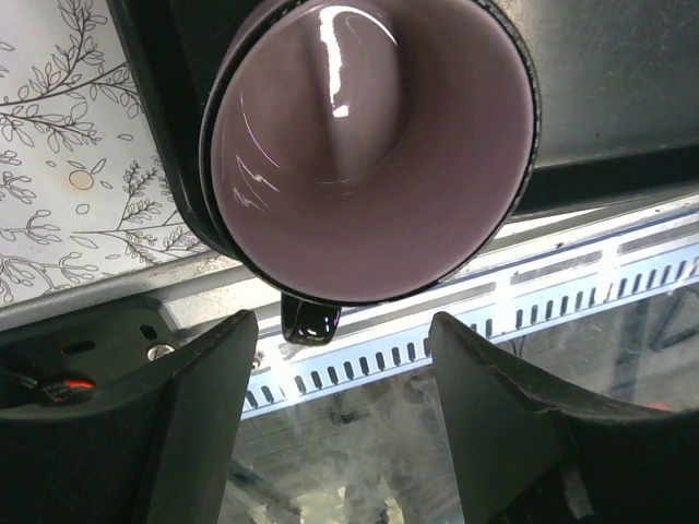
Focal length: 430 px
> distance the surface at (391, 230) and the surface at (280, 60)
Approx. 7.6 centimeters.
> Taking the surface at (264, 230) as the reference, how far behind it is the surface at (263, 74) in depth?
Approx. 3.0 centimeters.
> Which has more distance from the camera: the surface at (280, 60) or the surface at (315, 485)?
The surface at (315, 485).
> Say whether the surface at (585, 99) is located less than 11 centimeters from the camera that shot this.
No.
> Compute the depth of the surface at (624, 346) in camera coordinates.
Approx. 33.2 centimeters.
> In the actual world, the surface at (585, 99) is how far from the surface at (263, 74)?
Approx. 15.5 centimeters.
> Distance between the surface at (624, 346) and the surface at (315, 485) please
Approx. 27.3 centimeters.
